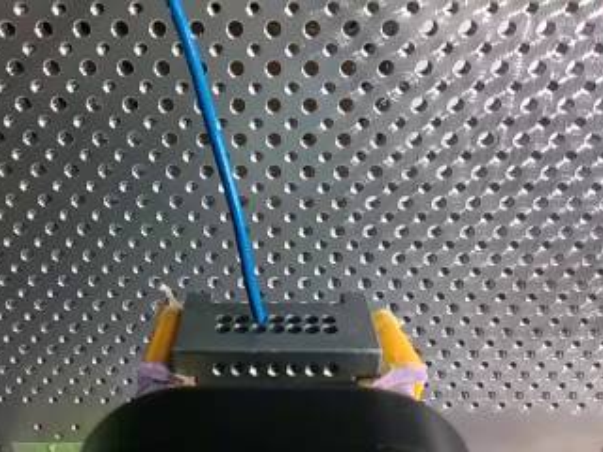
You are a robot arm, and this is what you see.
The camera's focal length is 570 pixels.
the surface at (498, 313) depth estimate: 38.0 cm
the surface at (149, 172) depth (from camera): 32.6 cm
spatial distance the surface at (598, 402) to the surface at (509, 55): 26.9 cm
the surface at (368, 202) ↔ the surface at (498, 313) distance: 12.0 cm
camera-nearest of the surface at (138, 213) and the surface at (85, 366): the surface at (138, 213)
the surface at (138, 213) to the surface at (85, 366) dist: 13.5 cm
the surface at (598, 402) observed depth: 42.2 cm
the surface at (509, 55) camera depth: 30.2 cm
